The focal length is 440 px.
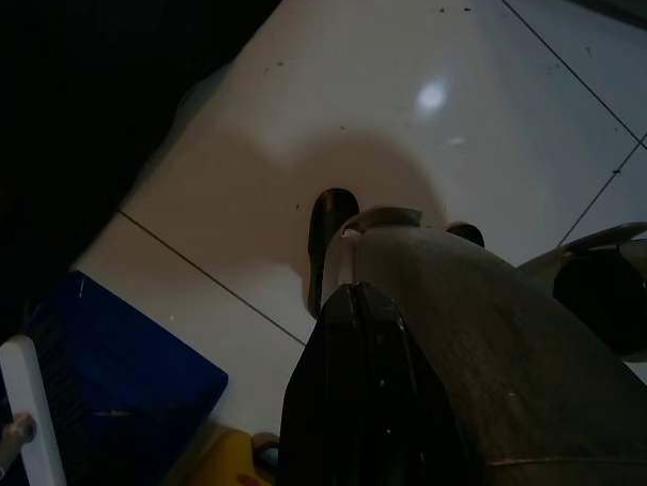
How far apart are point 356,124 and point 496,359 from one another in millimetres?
530

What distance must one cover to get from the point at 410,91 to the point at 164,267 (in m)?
0.41

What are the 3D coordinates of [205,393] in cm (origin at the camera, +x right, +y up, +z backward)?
(-16.5, -21.1, -61.2)

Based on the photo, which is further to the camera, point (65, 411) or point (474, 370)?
point (65, 411)

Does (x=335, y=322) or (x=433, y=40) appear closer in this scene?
(x=335, y=322)

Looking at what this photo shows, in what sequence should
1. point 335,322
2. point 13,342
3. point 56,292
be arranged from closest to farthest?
point 335,322 < point 13,342 < point 56,292

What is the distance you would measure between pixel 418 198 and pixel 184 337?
380 mm

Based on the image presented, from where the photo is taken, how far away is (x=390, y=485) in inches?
2.71

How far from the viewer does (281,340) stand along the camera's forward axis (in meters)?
0.63

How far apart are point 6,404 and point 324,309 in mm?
537

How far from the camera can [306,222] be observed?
1.990 ft

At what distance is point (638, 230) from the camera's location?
36.4 cm

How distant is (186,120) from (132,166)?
90 millimetres

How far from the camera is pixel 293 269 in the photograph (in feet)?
2.02

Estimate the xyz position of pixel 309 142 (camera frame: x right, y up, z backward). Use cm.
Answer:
(-1.9, 13.5, -58.8)

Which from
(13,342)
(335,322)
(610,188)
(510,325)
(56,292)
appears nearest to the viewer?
(335,322)

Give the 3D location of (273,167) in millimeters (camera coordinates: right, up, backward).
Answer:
(-67, 101, -587)

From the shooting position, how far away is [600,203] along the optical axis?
2.128 feet

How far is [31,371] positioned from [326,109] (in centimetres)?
45.7

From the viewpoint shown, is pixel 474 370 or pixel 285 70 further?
pixel 285 70

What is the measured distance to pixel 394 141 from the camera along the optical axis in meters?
0.60

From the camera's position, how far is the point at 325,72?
22.62 inches

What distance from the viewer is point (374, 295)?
0.323 feet
